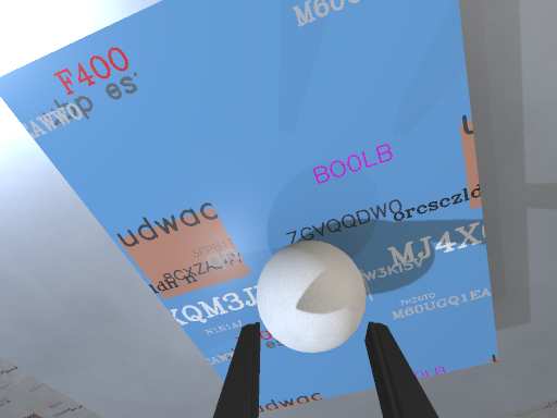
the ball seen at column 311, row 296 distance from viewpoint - 5.1 inches
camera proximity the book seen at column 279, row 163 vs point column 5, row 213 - The book seen at column 279, row 163
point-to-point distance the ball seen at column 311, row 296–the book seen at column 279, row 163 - 2.0 inches
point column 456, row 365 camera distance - 8.3 inches
